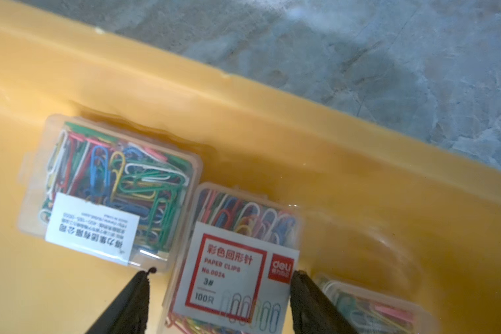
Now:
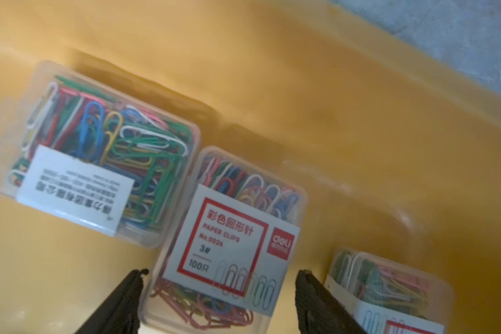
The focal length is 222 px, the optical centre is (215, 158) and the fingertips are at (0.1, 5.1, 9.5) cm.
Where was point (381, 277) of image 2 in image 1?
[360, 307]
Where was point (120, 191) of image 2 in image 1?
[128, 227]
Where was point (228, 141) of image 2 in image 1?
[225, 169]
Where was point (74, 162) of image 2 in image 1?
[87, 205]
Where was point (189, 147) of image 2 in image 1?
[189, 178]
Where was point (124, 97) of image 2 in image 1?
[125, 138]
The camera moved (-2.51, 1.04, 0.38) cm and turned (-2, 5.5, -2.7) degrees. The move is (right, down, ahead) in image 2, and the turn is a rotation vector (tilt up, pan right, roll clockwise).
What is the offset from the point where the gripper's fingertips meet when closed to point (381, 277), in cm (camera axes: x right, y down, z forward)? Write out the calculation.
Same point in image 1: (360, 307)
Lens distortion: small
Without the rotation = (360, 307) rotated by (2, -5.5, 2.7) degrees = (322, 294)
Shift in x = 322 - 381 = -59 px
Pixels from centre = 322 - 215 = 107 px
Depth = (focal length × move right - pixels from centre × move ahead) / shift = (222 × (-2.51) - 107 × 0.38) / (-59) = (-557.22 - 40.66) / (-59) = -597.88 / (-59) = 10.1 cm
Right of the camera ≈ 7.5 cm
Down from the camera ≈ 5.1 cm
Offset = (right, down, depth) - fingertips = (7.5, 5.1, 10.1) - (0.1, 5.1, 9.5) = (7.4, 0.0, 0.6) cm
Between the fingers? no
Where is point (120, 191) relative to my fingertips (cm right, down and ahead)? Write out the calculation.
Same point in image 1: (128, 227)
Lens distortion: small
Without the rotation = (128, 227) rotated by (2, -5.5, 2.7) degrees = (100, 217)
Shift in y = 217 - 191 = 26 px
Pixels from centre = 217 - 158 = 59 px
Depth = (focal length × move down - pixels from centre × move ahead) / shift = (222 × 1.04 - 59 × 0.38) / 26 = (230.88 - 22.42) / 26 = 208.46 / 26 = 8.0 cm
Right of the camera = (x - centre x) × depth / focal length = (120 - 215) × 8.0 / 222 = -3.4 cm
Down from the camera = (y - centre y) × depth / focal length = (191 - 158) × 8.0 / 222 = 1.2 cm
Offset = (right, down, depth) - fingertips = (-3.4, 1.2, 8.0) - (0.1, 5.1, 9.5) = (-3.5, -3.9, -1.5) cm
Between the fingers? no
